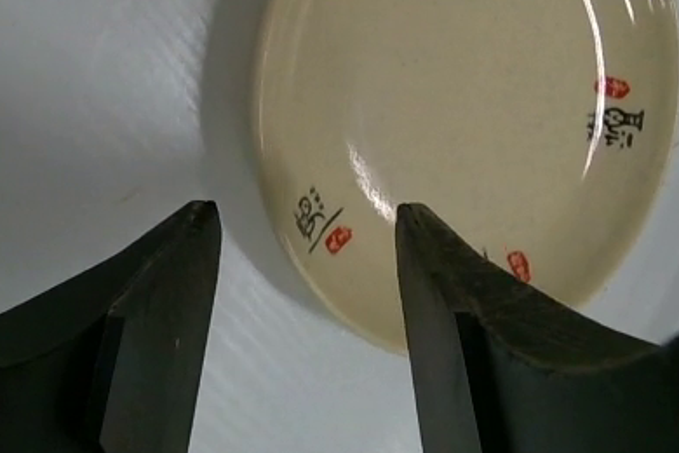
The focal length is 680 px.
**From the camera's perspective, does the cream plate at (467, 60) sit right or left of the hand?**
right

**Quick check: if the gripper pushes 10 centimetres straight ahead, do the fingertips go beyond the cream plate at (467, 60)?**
yes

